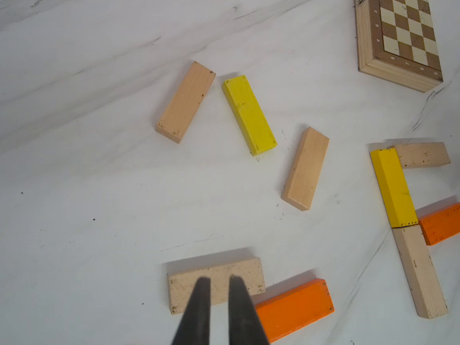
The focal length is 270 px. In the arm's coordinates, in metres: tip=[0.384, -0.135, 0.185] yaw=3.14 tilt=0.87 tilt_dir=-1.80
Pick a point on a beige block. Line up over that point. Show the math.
Beige block: pixel (246, 268)
Where the gripper would land: (172, 269)
Error right in the picture ~ 0.068 m
Error up in the picture ~ -0.001 m
Picture right, in the arm's axes = (cos(yaw), sin(yaw)) = (cos(3.14), sin(3.14)) = (-1.000, 0.002)
Picture up, in the arm's axes = (-sin(yaw), cos(yaw)) = (-0.002, -1.000)
Move = error right * picture right + error up * picture up = 0.068 * (-1.000, 0.002) + (-0.001) * (-0.002, -1.000) = (-0.068, 0.001) m
Goal = tip + move = (0.384, -0.135) + (-0.068, 0.001) = (0.316, -0.134) m
Length of the move = sqrt((-0.068)**2 + 0.001**2) = 0.068 m
Lined up before moving (within 0.02 m)? 0.068 >= 0.02, so no
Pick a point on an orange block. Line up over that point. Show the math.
Orange block: pixel (302, 305)
Where the gripper would land: (172, 269)
Error right in the picture ~ 0.124 m
Error up in the picture ~ -0.032 m
Picture right, in the arm's axes = (cos(yaw), sin(yaw)) = (cos(3.14), sin(3.14)) = (-1.000, 0.002)
Picture up, in the arm's axes = (-sin(yaw), cos(yaw)) = (-0.002, -1.000)
Move = error right * picture right + error up * picture up = 0.124 * (-1.000, 0.002) + (-0.032) * (-0.002, -1.000) = (-0.124, 0.032) m
Goal = tip + move = (0.384, -0.135) + (-0.124, 0.032) = (0.260, -0.103) m
Length of the move = sqrt((-0.124)**2 + 0.032**2) = 0.128 m
Lined up before moving (within 0.02 m)? 0.128 >= 0.02, so no
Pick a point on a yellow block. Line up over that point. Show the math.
Yellow block: pixel (260, 138)
Where the gripper would land: (172, 269)
Error right in the picture ~ 0.088 m
Error up in the picture ~ 0.124 m
Picture right, in the arm's axes = (cos(yaw), sin(yaw)) = (cos(3.14), sin(3.14)) = (-1.000, 0.002)
Picture up, in the arm's axes = (-sin(yaw), cos(yaw)) = (-0.002, -1.000)
Move = error right * picture right + error up * picture up = 0.088 * (-1.000, 0.002) + 0.124 * (-0.002, -1.000) = (-0.088, -0.124) m
Goal = tip + move = (0.384, -0.135) + (-0.088, -0.124) = (0.296, -0.259) m
Length of the move = sqrt((-0.088)**2 + (-0.124)**2) = 0.152 m
Lined up before moving (within 0.02 m)? 0.152 >= 0.02, so no
